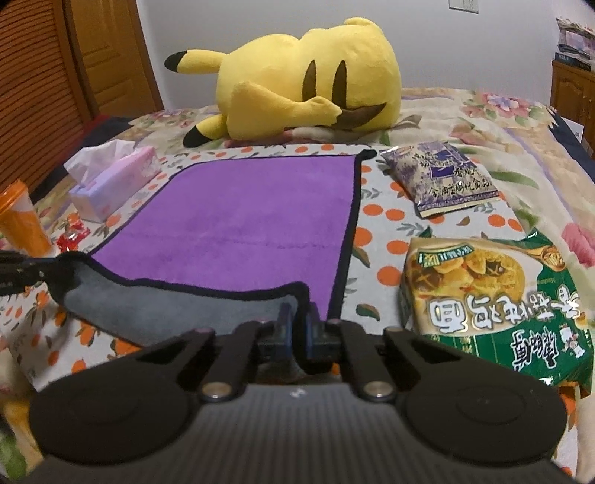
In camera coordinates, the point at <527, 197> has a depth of 27.9 cm.
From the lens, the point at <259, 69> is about 44.3 cm away.
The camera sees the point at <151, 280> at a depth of 22.9 cm.
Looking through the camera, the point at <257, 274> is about 22.9 cm away.
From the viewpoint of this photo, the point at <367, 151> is 37.7 cm away.
